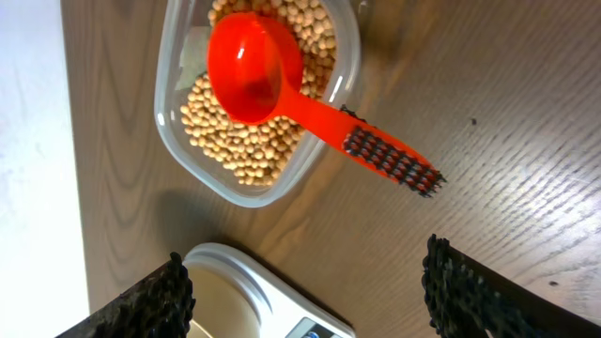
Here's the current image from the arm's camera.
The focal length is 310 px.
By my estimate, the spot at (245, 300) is 33.4 centimetres from the camera.
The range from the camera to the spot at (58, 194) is 47.3 centimetres.
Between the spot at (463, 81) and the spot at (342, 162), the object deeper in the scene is the spot at (342, 162).
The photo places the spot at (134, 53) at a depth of 31.0 centimetres.
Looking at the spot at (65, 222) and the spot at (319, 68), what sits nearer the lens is the spot at (319, 68).
